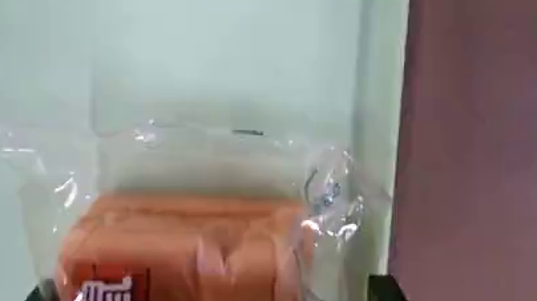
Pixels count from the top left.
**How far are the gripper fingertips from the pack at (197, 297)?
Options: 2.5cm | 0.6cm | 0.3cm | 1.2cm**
2.5cm

